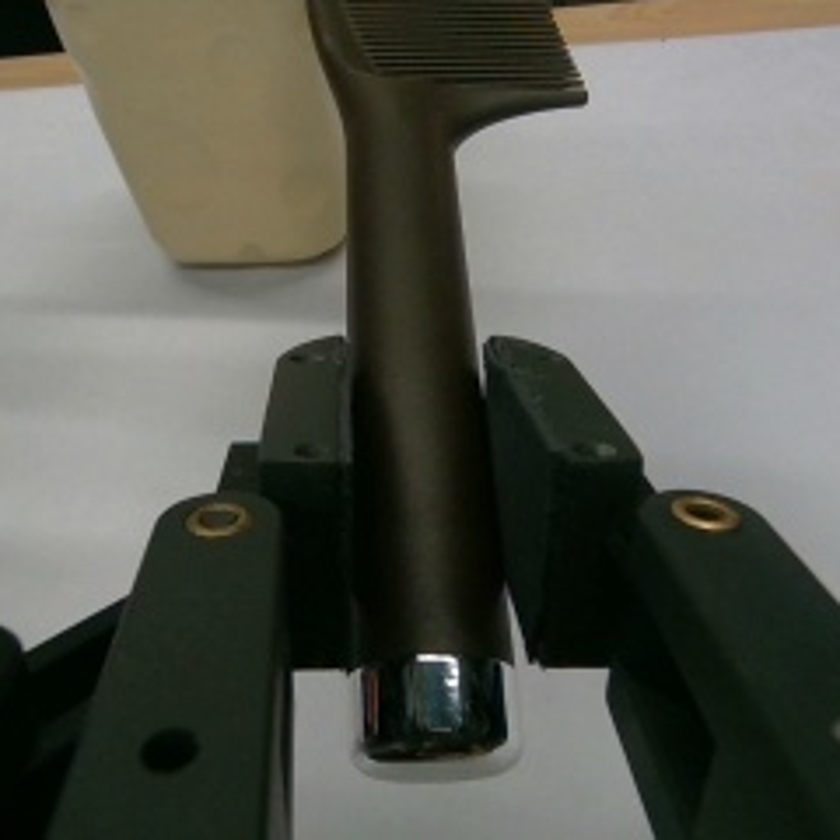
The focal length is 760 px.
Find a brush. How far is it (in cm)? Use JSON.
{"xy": [439, 64], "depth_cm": 12.8}
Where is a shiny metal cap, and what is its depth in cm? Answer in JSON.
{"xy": [439, 726], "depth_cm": 7.5}
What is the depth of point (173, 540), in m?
0.07
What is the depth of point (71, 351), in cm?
28.6
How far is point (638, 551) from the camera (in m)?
0.07
